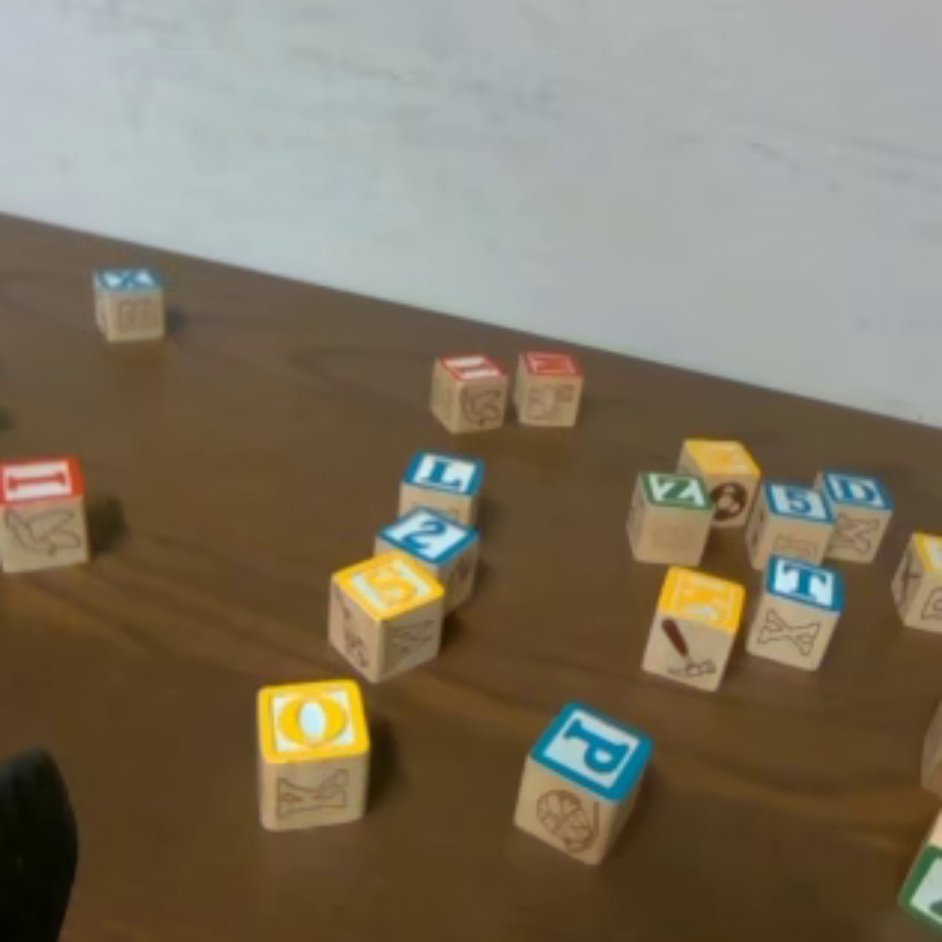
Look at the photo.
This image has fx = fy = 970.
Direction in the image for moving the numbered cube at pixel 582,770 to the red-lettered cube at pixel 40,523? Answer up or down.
Up
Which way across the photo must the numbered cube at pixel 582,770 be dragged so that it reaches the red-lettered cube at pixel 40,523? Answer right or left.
Left
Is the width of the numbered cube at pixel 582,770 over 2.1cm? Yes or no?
Yes
